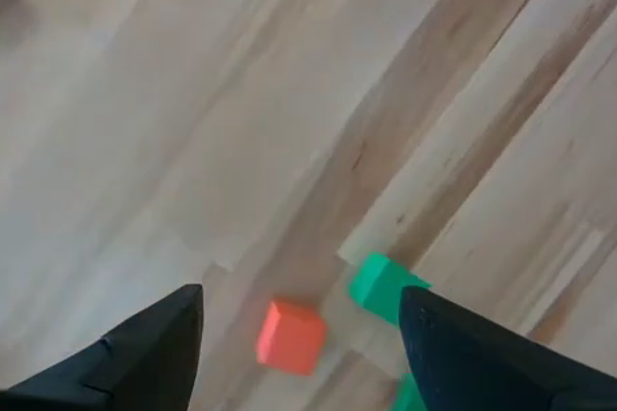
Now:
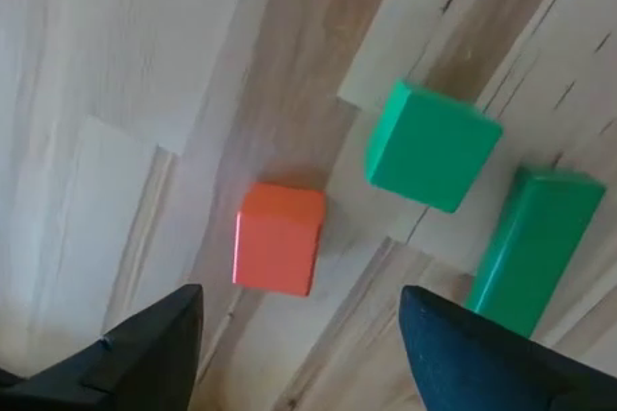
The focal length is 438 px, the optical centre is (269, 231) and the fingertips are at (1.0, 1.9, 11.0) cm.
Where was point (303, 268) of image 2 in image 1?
[309, 356]
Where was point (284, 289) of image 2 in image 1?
[294, 368]
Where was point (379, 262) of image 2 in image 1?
[343, 366]
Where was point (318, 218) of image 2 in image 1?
[322, 325]
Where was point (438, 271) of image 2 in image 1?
[379, 376]
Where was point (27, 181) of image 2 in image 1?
[100, 270]
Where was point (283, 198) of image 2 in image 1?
[293, 309]
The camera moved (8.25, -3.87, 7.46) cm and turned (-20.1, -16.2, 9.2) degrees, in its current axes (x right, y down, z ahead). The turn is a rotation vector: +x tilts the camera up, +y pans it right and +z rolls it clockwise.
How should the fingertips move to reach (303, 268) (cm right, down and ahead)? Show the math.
In image 1: (309, 356)
Lens distortion: small
Corrected for the turn = (309, 356) rotated by (20.1, 16.2, -9.2) degrees = (446, 183)
Shift in x = 446 - 303 = 143 px
Pixels from centre = 446 - 269 = 177 px
Depth = (focal length * move right - pixels from centre * move ahead) / shift = (438 * 8.25 - 177 * 7.46) / 143 = (3613.5 - 1320.42) / 143 = 2293.08 / 143 = 16.0 cm
Right of the camera = (x - centre x) * depth / focal length = (303 - 269) * 16.0 / 438 = 1.2 cm
Down from the camera = (y - centre y) * depth / focal length = (268 - 231) * 16.0 / 438 = 1.4 cm
Offset = (right, down, depth) - fingertips = (1.2, 1.4, 16.0) - (1.0, 1.9, 11.0) = (0.2, -0.5, 5.0) cm
If I closed now, would that point be between the fingertips? no
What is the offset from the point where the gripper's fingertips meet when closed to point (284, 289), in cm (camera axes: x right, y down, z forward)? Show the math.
In image 1: (294, 368)
Lens distortion: small
Corrected for the turn = (294, 368) rotated by (20.1, 16.2, -9.2) degrees = (431, 197)
Shift in x = 431 - 284 = 147 px
Pixels from centre = 431 - 269 = 162 px
Depth = (focal length * move right - pixels from centre * move ahead) / shift = (438 * 8.25 - 162 * 7.46) / 147 = (3613.5 - 1208.52) / 147 = 2404.98 / 147 = 16.4 cm
Right of the camera = (x - centre x) * depth / focal length = (284 - 269) * 16.4 / 438 = 0.6 cm
Down from the camera = (y - centre y) * depth / focal length = (289 - 231) * 16.4 / 438 = 2.2 cm
Offset = (right, down, depth) - fingertips = (0.6, 2.2, 16.4) - (1.0, 1.9, 11.0) = (-0.4, 0.3, 5.4) cm
If I closed now, would that point be between the fingertips? no
